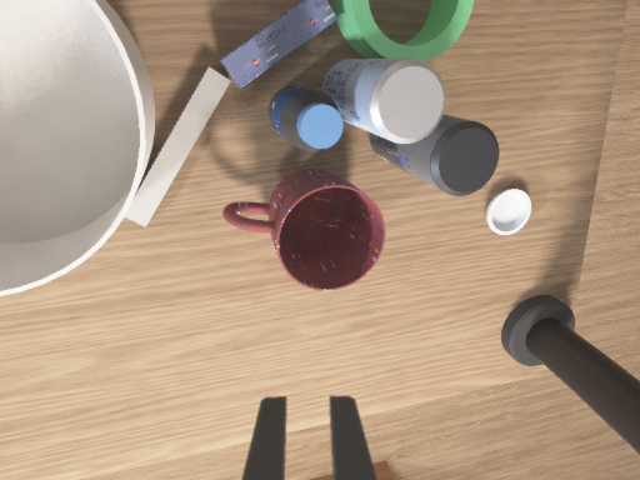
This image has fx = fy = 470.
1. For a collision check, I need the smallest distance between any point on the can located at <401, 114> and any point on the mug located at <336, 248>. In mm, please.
43 millimetres.
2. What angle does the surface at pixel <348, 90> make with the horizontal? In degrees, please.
90°.
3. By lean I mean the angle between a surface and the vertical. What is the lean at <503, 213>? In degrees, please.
90°.
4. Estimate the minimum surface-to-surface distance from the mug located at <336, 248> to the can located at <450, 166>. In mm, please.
37 millimetres.
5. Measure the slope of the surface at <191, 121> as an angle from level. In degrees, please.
0°.
